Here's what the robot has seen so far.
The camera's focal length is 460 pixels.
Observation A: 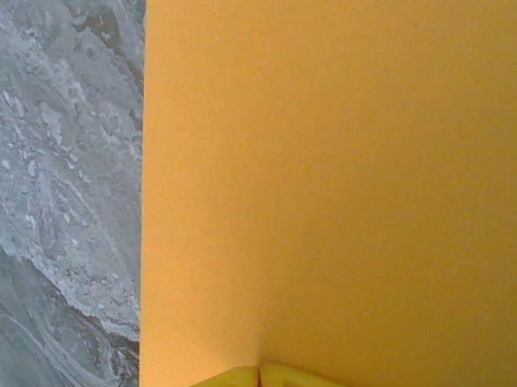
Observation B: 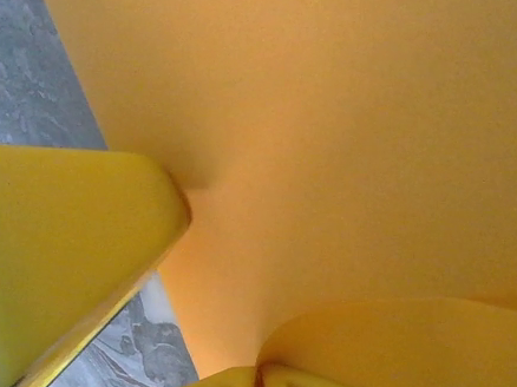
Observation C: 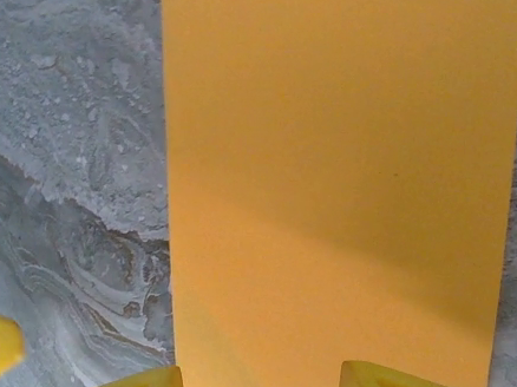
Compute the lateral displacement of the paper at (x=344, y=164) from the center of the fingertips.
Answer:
My estimate is 0.9 inches right.
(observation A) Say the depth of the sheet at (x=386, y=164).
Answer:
2.5 inches.
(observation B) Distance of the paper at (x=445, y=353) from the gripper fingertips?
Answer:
Around 1.7 inches, I'd say.
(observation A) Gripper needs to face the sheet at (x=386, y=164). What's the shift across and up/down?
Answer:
That's 0.7 inches right and 2.0 inches up.
